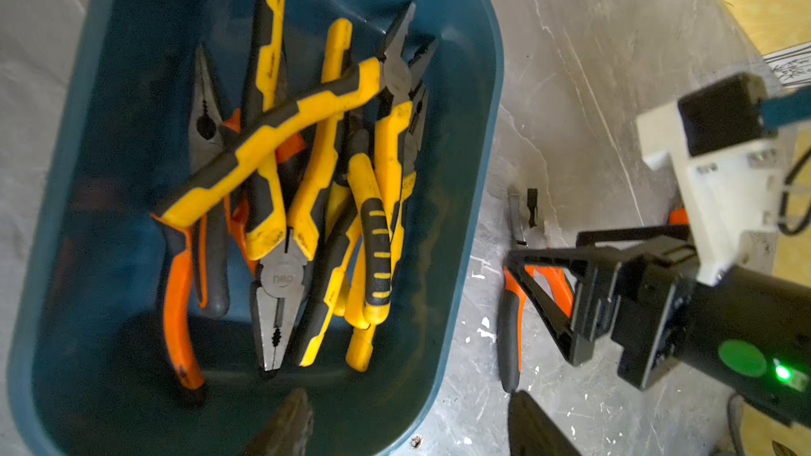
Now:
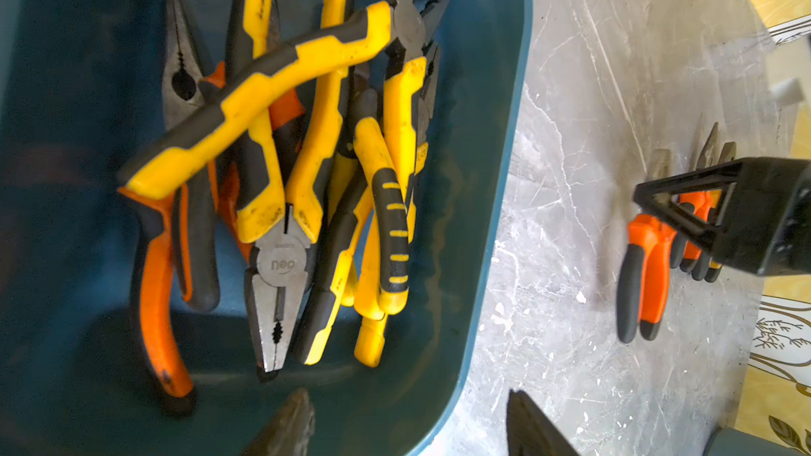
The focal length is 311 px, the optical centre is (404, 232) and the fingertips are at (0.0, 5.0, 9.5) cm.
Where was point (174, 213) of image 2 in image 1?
[194, 234]
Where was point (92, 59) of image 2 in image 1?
[136, 110]
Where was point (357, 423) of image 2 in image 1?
[346, 421]
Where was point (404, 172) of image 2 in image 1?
[390, 200]
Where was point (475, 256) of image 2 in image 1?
[452, 275]
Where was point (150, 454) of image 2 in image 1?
[167, 435]
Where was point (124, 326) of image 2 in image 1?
[150, 327]
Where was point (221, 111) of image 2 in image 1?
[235, 157]
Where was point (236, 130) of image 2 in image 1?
[247, 171]
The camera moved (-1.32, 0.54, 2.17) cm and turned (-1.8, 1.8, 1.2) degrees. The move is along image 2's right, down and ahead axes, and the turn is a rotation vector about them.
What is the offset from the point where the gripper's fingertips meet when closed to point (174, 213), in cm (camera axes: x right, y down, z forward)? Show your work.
Same point in image 1: (194, 234)
Lens distortion: small
Corrected for the turn = (194, 234) rotated by (1.8, -1.8, -1.2) degrees = (179, 229)
Shift in y = 229 - 213 = 16 px
Pixels from centre = 229 - 232 = -3 px
Depth = (focal length * move down - pixels from centre * move ahead) / shift = (311 * 0.54 - (-3) * 2.17) / 16 = (167.94 - (-6.51)) / 16 = 174.45 / 16 = 10.9 cm
Right of the camera = (x - centre x) * depth / focal length = (174 - 404) * 10.9 / 311 = -8.1 cm
Down from the camera = (y - centre y) * depth / focal length = (213 - 232) * 10.9 / 311 = -0.7 cm
Offset = (right, down, depth) - fingertips = (-8.1, -0.7, 10.9) - (0.0, 5.0, 9.5) = (-8.1, -5.7, 1.4) cm
Is that point where the fingertips would close? no
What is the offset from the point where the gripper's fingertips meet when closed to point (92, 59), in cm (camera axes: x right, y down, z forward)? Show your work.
Same point in image 1: (136, 110)
Lens distortion: small
Corrected for the turn = (136, 110) rotated by (1.8, -1.8, -1.2) degrees = (112, 101)
Shift in y = 101 - 59 = 42 px
Pixels from centre = 101 - 232 = -131 px
Depth = (focal length * move down - pixels from centre * move ahead) / shift = (311 * 0.54 - (-131) * 2.17) / 42 = (167.94 - (-284.27)) / 42 = 452.21 / 42 = 10.8 cm
Right of the camera ~ -10.9 cm
Down from the camera ~ -5.6 cm
Offset = (right, down, depth) - fingertips = (-10.9, -5.6, 10.8) - (0.0, 5.0, 9.5) = (-10.9, -10.6, 1.3) cm
Is that point where the fingertips would close? no
